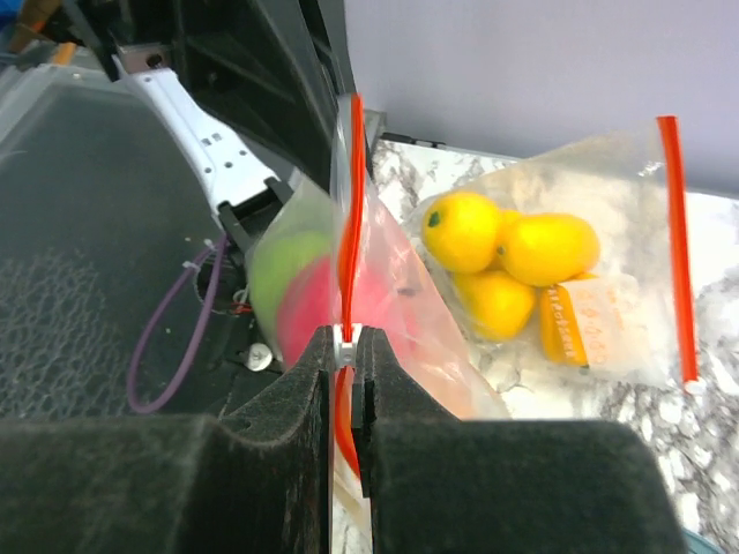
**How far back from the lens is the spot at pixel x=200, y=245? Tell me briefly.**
The spot at pixel x=200, y=245 sits about 533 millimeters away.

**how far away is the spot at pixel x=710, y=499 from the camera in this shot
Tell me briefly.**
Roughly 401 millimeters.

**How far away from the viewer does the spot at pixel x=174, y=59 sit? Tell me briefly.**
It's roughly 171 millimeters from the lens.

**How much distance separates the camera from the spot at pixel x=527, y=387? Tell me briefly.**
It's 452 millimeters away.

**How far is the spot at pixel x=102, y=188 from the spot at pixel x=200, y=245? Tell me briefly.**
Roughly 171 millimeters.

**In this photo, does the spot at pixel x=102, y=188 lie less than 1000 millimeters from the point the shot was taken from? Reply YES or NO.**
YES

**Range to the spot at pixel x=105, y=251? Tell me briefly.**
Maybe 534 millimeters.

